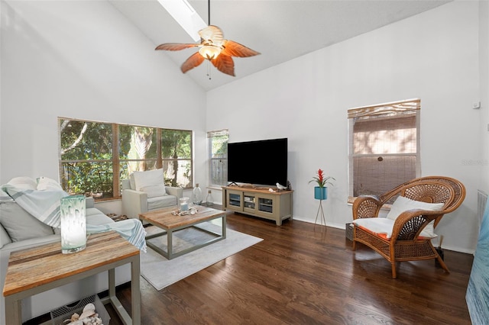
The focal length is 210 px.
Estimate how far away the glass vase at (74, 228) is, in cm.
135.3
